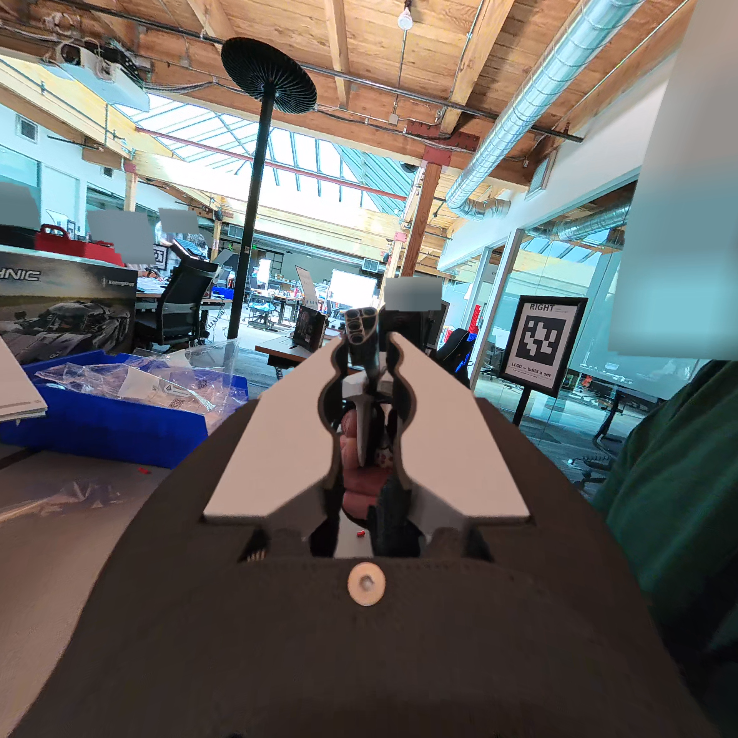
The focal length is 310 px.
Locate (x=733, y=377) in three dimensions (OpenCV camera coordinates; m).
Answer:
(0.311, 0.007, 0.264)

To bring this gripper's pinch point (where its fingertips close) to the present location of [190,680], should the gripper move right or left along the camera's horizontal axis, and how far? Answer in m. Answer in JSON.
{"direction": "left", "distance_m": 0.023}

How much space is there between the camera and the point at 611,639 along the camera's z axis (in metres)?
0.046

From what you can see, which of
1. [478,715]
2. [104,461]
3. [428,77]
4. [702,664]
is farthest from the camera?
[428,77]

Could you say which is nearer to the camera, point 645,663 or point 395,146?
point 645,663

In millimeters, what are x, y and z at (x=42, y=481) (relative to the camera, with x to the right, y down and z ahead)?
(-409, 141, 388)

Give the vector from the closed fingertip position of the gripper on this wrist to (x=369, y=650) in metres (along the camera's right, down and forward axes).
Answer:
(0.000, 0.054, -0.109)

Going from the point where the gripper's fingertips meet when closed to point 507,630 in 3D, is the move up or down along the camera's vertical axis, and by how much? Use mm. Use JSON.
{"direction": "down", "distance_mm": 53}

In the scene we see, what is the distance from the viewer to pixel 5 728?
19.4 centimetres

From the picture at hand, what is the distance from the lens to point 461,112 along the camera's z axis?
3586mm

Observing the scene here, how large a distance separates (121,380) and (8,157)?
302.65 inches

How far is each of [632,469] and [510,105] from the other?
9.817 feet

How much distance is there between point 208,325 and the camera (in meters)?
3.906

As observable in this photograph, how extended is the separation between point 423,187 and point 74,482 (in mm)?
4391

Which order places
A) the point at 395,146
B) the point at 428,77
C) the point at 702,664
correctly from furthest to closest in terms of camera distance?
the point at 395,146
the point at 428,77
the point at 702,664

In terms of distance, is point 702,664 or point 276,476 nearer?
point 276,476

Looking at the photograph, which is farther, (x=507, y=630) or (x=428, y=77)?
(x=428, y=77)

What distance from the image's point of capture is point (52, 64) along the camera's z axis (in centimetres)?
365.5

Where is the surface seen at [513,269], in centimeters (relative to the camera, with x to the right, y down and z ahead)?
(190.4, -131.0, 408.4)

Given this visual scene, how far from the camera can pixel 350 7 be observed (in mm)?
2713

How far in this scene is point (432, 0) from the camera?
2.486 meters

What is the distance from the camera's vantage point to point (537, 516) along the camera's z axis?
63mm

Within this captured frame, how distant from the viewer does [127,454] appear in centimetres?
45.3

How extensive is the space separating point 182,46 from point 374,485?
18.262 feet

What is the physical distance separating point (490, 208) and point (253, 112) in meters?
3.342

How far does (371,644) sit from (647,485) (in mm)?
363

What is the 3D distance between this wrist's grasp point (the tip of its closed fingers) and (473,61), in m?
3.669
